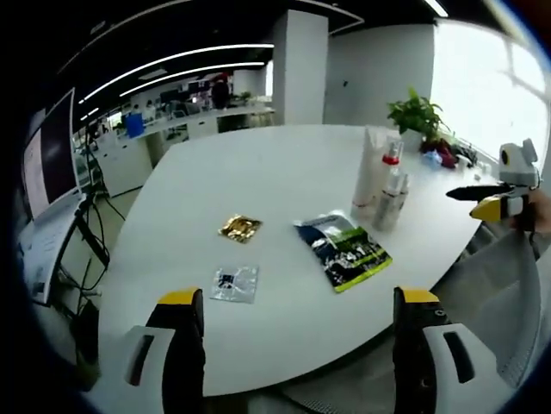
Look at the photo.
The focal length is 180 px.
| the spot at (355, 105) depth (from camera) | 263.5 cm |
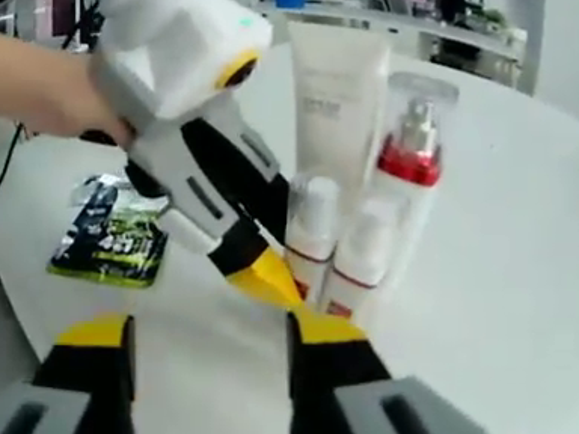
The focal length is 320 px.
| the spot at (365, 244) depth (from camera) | 14.8 cm |
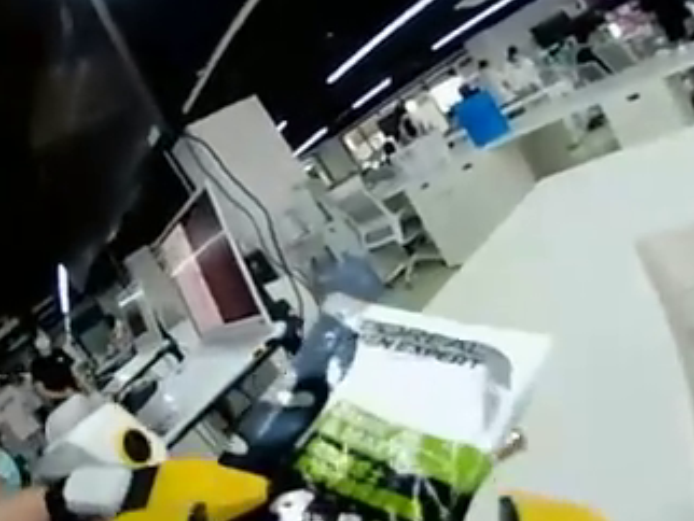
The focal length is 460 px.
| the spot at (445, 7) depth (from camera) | 508.2 cm |
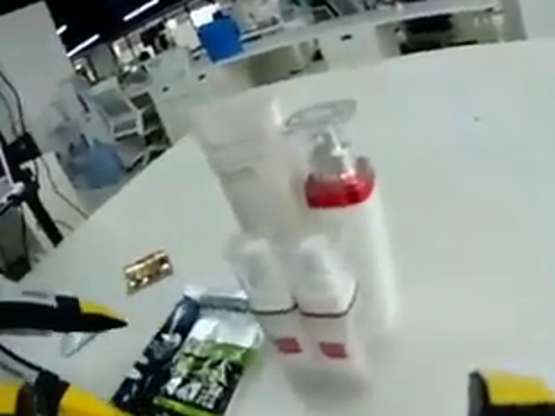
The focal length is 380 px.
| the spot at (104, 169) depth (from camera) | 339.1 cm |
